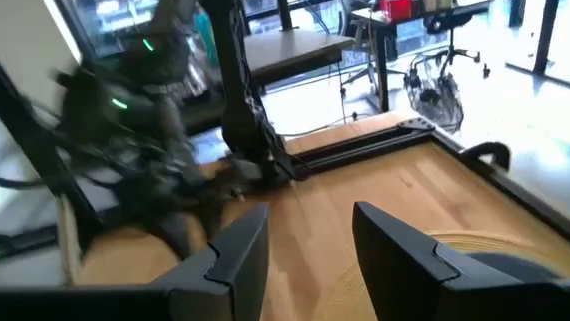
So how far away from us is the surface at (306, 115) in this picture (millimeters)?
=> 2887 millimeters
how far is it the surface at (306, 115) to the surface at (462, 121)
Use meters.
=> 1.237 meters
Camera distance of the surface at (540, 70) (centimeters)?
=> 262.8 centimeters
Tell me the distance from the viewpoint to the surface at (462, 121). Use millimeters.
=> 2192 millimeters
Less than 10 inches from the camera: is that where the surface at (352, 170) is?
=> No
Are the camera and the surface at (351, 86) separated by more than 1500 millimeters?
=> Yes
